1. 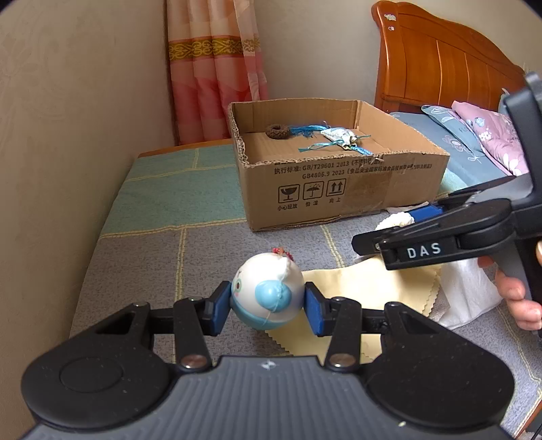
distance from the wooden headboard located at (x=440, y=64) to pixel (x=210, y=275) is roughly 1466mm
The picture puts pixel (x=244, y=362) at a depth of 60mm.
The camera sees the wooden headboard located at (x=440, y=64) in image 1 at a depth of 879mm.
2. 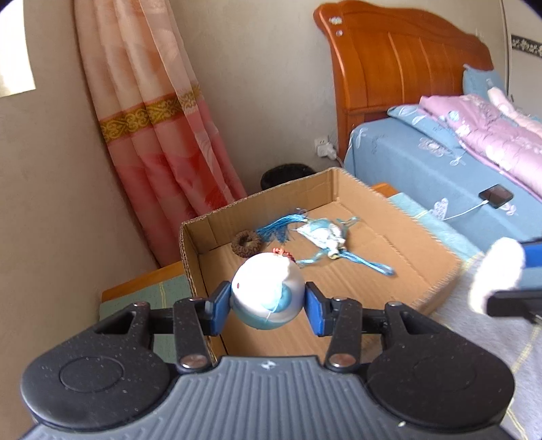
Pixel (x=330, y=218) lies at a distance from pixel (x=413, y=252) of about 142mm.
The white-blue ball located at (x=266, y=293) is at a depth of 119mm.
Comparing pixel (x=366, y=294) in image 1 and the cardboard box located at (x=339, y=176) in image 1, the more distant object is the cardboard box located at (x=339, y=176) in image 1.
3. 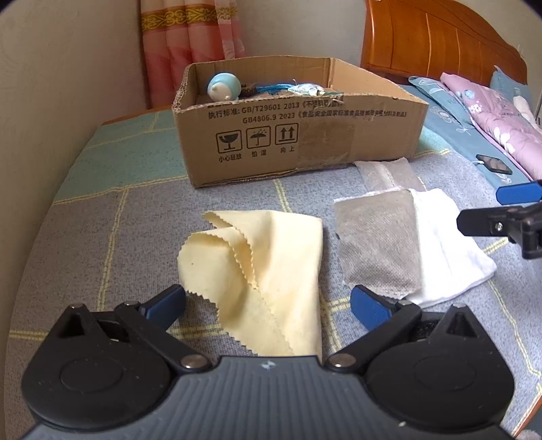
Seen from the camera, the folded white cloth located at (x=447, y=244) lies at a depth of 165mm.
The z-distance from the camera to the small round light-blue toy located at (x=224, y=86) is 293mm.
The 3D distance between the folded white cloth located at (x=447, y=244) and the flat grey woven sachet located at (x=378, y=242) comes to 79mm.
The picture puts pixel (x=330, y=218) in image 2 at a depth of 376mm.
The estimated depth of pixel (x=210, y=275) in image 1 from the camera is 216mm.
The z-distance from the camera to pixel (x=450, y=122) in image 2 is 734mm.
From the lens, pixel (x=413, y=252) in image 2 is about 268mm away.
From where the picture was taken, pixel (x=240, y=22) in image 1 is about 583mm away.
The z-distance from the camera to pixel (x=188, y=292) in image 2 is 324mm.
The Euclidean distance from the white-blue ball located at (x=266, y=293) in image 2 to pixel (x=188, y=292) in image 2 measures 238mm.
